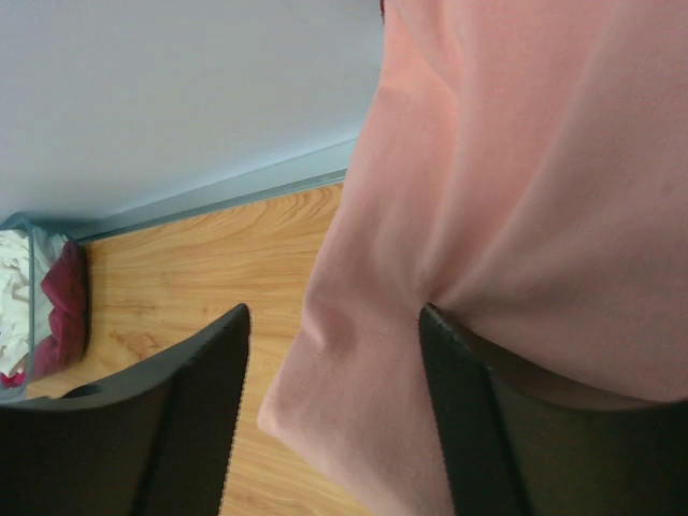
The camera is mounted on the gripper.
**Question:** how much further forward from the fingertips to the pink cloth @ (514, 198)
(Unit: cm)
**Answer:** 1.1 cm.

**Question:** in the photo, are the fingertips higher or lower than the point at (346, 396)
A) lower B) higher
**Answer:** B) higher

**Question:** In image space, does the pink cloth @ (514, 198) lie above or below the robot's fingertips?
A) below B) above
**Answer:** B) above

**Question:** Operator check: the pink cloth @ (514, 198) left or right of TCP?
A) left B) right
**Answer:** B) right

